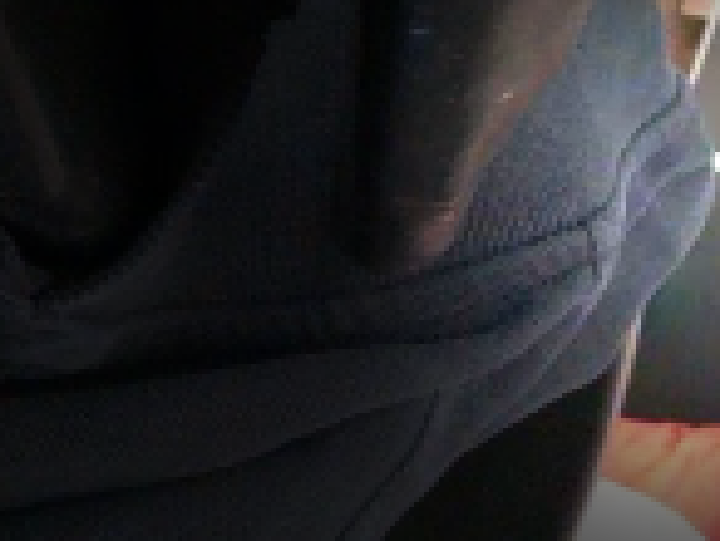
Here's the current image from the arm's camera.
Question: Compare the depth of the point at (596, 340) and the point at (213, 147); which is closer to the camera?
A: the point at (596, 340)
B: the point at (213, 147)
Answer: B

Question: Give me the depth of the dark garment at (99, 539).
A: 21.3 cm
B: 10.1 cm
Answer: B

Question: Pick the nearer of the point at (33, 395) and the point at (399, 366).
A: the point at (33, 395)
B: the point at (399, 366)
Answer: A

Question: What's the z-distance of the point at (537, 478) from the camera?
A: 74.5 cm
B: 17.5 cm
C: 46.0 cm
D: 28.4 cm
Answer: D

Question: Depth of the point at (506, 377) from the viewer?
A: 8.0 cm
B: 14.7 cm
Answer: B

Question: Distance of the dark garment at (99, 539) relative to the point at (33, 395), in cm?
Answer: 2.1 cm.

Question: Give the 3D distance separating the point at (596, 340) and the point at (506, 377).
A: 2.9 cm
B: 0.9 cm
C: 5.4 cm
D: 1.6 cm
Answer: C

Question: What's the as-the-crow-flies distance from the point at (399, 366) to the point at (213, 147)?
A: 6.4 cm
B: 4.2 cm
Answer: B

